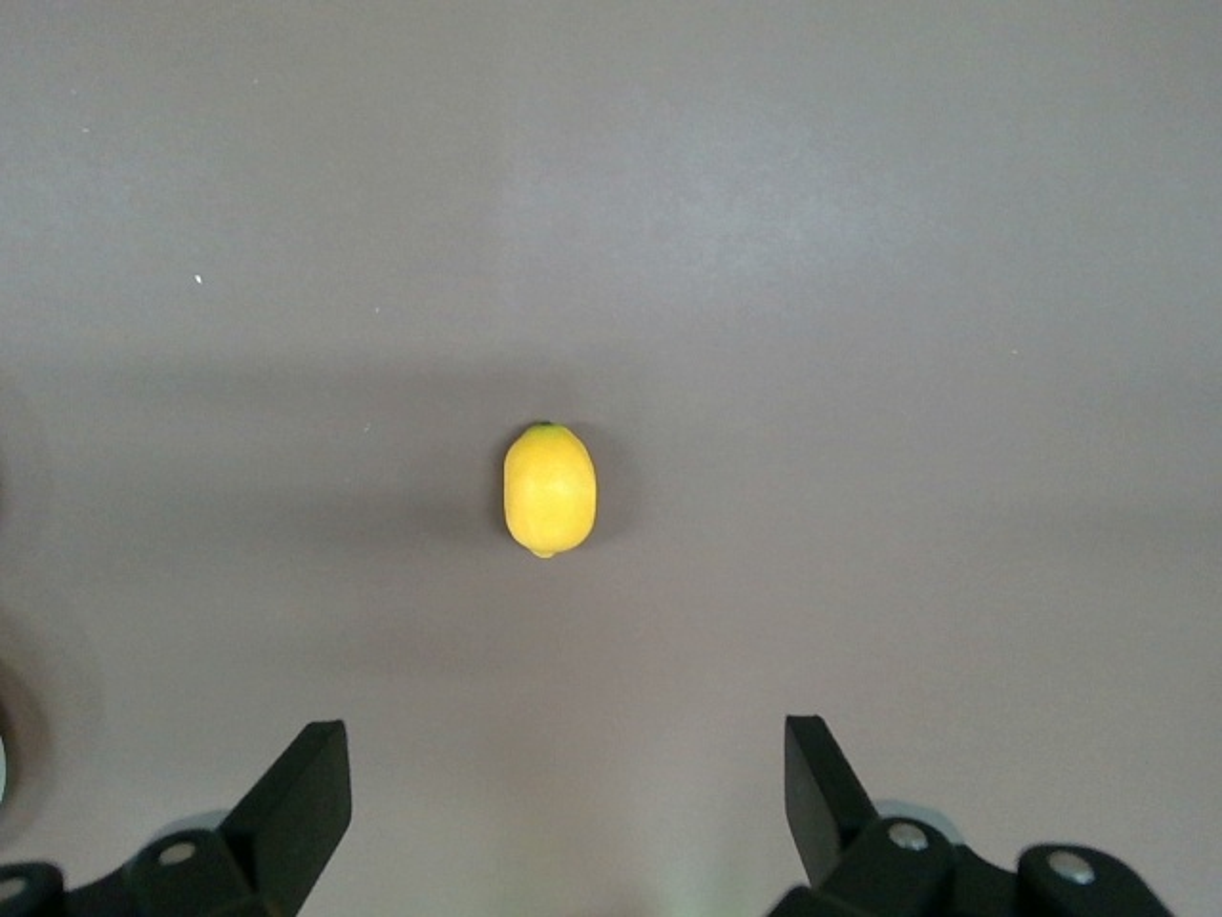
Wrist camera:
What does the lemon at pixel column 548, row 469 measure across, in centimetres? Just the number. 5.8
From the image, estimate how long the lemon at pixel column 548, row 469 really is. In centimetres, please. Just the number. 8.8
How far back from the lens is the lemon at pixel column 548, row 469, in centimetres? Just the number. 46.9
